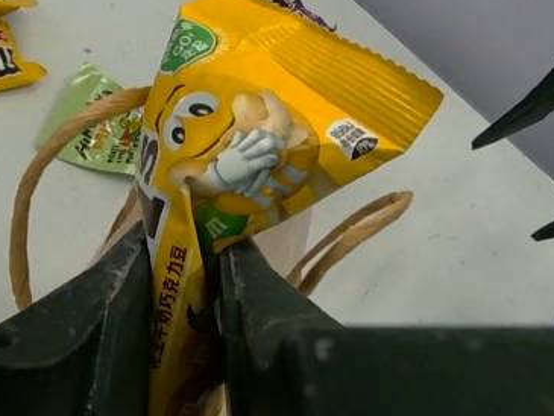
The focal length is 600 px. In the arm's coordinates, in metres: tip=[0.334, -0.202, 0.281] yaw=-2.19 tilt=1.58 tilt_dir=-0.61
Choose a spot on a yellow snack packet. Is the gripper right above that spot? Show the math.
Yellow snack packet: at (252, 138)
Spot straight below the gripper: (188, 233)
Gap right in the image ≈ -0.001 m
Gap up in the image ≈ -0.002 m
Image right, in the arm's axes = (cos(yaw), sin(yaw)) = (cos(-2.19), sin(-2.19)) = (-0.580, -0.814)
Image up, in the arm's axes = (-sin(yaw), cos(yaw)) = (0.814, -0.580)
Move = gap right × image right + gap up × image up = -0.001 × (-0.580, -0.814) + (-0.002) × (0.814, -0.580) = (-0.001, 0.002) m
New position = tip + move = (0.334, -0.202) + (-0.001, 0.002) = (0.333, -0.200) m
Length of the move = √((-0.001)² + 0.002²) = 0.002 m
Lined up (within 0.02 m)? 0.002 < 0.02, so yes
